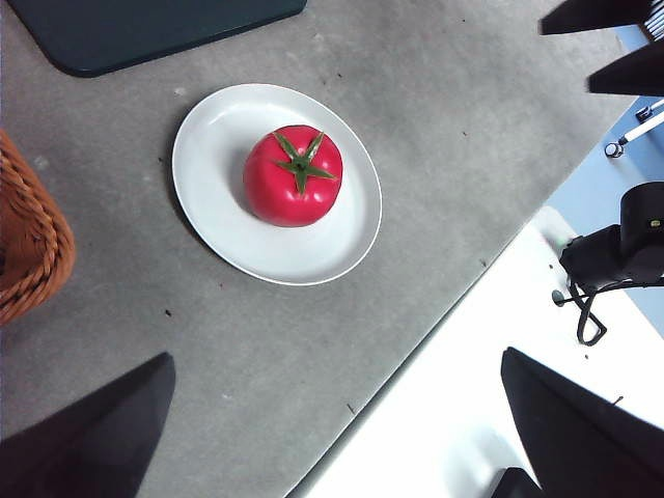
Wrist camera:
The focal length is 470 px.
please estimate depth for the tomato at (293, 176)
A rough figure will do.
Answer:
~36 cm
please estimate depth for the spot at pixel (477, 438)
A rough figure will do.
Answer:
~42 cm
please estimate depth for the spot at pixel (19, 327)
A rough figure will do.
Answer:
~29 cm
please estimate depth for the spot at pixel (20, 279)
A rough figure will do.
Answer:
~25 cm
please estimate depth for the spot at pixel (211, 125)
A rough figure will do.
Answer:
~40 cm
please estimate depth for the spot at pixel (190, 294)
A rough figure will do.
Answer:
~35 cm
